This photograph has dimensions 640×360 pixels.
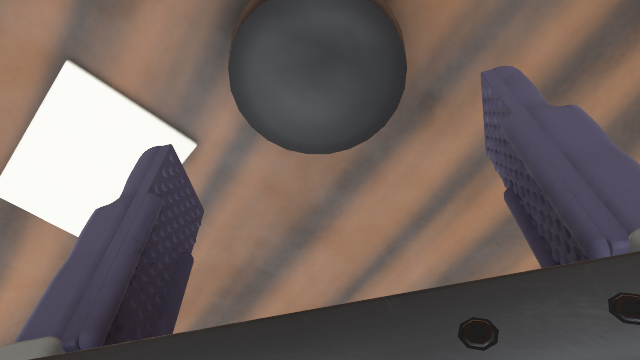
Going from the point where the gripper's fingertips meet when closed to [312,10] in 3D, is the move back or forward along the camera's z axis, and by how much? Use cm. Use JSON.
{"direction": "forward", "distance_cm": 3.2}

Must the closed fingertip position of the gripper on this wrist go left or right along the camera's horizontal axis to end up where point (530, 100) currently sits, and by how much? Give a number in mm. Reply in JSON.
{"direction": "right", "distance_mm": 49}

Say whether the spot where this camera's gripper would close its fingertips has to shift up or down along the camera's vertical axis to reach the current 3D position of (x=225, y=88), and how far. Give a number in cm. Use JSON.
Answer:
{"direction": "up", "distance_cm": 3.5}

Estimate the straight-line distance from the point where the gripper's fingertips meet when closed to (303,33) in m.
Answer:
0.059

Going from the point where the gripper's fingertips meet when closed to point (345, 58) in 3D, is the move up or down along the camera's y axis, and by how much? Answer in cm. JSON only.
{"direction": "up", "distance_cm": 3.8}

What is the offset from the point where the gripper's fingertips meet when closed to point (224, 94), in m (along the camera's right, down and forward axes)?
(-0.051, -0.032, 0.087)

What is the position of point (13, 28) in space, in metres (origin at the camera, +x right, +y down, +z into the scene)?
(-0.140, -0.069, 0.220)

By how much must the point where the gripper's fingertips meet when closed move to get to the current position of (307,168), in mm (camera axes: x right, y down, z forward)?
(-10, 4, 112)

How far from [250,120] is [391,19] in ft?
0.242

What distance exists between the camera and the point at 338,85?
0.658 feet

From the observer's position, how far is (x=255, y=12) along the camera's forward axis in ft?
0.623

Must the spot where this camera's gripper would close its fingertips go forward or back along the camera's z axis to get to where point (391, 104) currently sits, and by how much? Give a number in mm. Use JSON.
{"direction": "forward", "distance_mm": 57}

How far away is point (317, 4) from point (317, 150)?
66mm

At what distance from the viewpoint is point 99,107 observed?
0.240 metres

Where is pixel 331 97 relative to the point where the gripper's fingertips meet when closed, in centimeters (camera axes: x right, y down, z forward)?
(0.2, -2.4, 5.0)

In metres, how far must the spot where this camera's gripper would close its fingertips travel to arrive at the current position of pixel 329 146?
0.067

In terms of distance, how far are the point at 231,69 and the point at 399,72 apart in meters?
0.070

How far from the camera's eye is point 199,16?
218 mm

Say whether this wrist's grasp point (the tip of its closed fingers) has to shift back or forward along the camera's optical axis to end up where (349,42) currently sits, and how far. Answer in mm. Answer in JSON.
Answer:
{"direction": "forward", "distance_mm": 37}

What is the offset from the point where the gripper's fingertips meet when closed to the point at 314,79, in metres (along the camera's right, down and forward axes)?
(-0.005, -0.031, 0.046)
